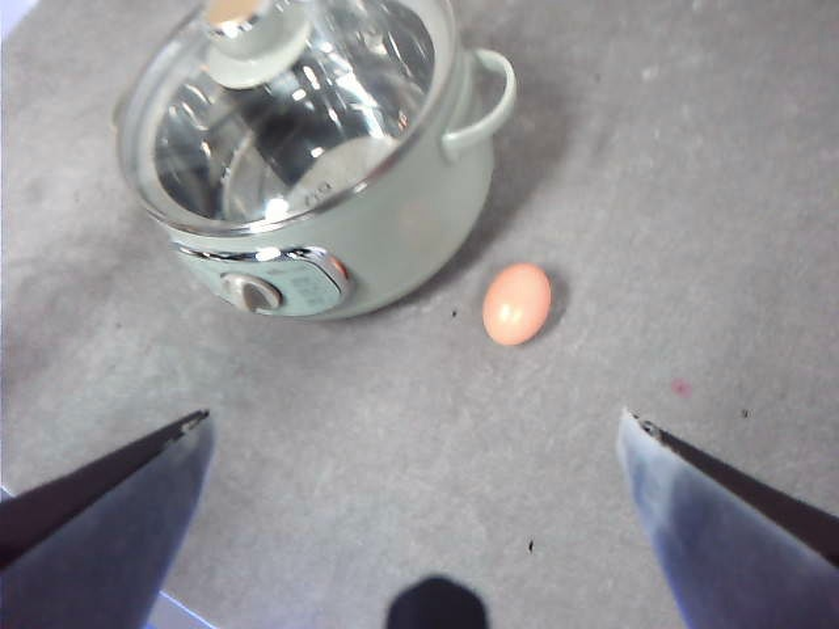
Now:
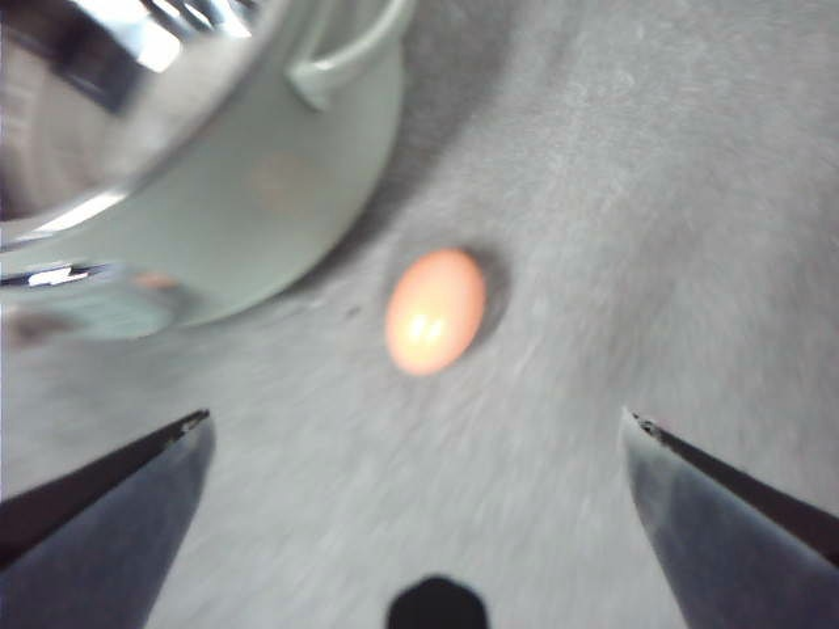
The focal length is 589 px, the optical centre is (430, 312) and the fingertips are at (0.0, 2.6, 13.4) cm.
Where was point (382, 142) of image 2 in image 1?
[480, 197]
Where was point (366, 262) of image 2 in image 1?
[463, 281]
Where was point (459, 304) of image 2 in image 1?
[534, 297]
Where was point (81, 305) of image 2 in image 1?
[288, 280]
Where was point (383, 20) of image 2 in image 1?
[497, 111]
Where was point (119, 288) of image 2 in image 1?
[318, 268]
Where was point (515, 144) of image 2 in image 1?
[570, 204]
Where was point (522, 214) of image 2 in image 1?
[576, 247]
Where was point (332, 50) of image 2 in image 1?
[463, 128]
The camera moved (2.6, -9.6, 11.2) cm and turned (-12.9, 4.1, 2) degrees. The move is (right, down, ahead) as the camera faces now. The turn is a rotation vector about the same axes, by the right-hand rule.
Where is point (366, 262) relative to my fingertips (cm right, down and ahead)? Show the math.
In image 1: (463, 281)
Lens distortion: small
Corrected for the turn = (463, 281) rotated by (12.9, -4.1, -2) degrees = (418, 144)
Parallax in y = 144 - 262 = -118 px
Pixels from centre = 144 - 312 = -168 px
Depth = (focal length * move down - pixels from centre * move ahead) / parallax = (589 * (-9.6) - (-168) * 11.2) / (-118) = (-5654.4 - (-1881.6)) / (-118) = -3772.8 / (-118) = 32.0 cm
Right of the camera = (x - centre x) * depth / focal length = (366 - 430) * 32.0 / 589 = -3.5 cm
Down from the camera = (y - centre y) * depth / focal length = (262 - 312) * 32.0 / 589 = -2.7 cm
Offset = (right, down, depth) - fingertips = (-3.5, -2.7, 32.0) - (0.0, 2.6, 13.4) = (-3.5, -5.3, 18.6) cm
Would the fingertips close on that exact spot? no
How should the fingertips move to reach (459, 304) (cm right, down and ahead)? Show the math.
In image 1: (534, 297)
Lens distortion: small
Corrected for the turn = (534, 297) rotated by (12.9, -4.1, -2) degrees = (491, 159)
Parallax in y = 159 - 304 = -145 px
Pixels from centre = 159 - 312 = -153 px
Depth = (focal length * move down - pixels from centre * move ahead) / parallax = (589 * (-9.6) - (-153) * 11.2) / (-145) = (-5654.4 - (-1713.6)) / (-145) = -3940.8 / (-145) = 27.2 cm
Right of the camera = (x - centre x) * depth / focal length = (459 - 430) * 27.2 / 589 = 1.3 cm
Down from the camera = (y - centre y) * depth / focal length = (304 - 312) * 27.2 / 589 = -0.4 cm
Offset = (right, down, depth) - fingertips = (1.3, -0.4, 27.2) - (0.0, 2.6, 13.4) = (1.3, -3.0, 13.8) cm
Would the fingertips close on that exact spot? no
